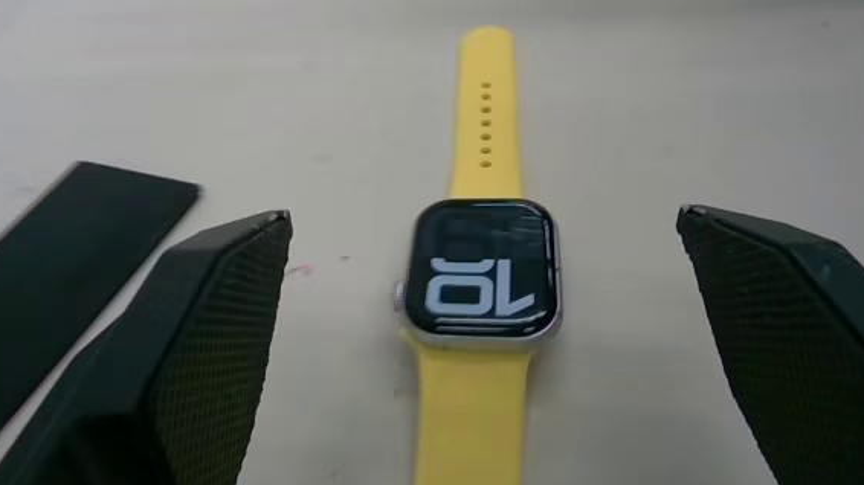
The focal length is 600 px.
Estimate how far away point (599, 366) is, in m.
0.132
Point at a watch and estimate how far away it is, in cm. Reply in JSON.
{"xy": [478, 301], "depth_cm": 12.9}
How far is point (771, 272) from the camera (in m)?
0.075
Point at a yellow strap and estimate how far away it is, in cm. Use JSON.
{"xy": [489, 156], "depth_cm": 18.6}
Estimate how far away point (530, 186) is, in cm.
17.8
